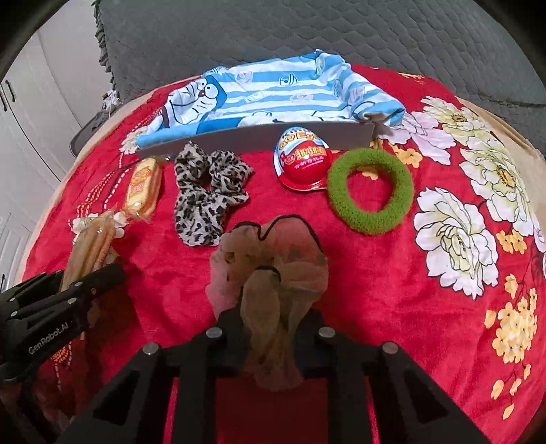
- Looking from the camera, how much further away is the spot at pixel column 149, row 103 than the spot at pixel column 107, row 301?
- 246 millimetres
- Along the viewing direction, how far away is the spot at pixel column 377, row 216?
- 137 millimetres
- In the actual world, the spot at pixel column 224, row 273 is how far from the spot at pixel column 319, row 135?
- 174 millimetres
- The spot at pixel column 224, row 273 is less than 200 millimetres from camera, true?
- yes
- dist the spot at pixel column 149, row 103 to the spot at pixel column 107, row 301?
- 510 millimetres
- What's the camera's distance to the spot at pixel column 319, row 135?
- 199 millimetres
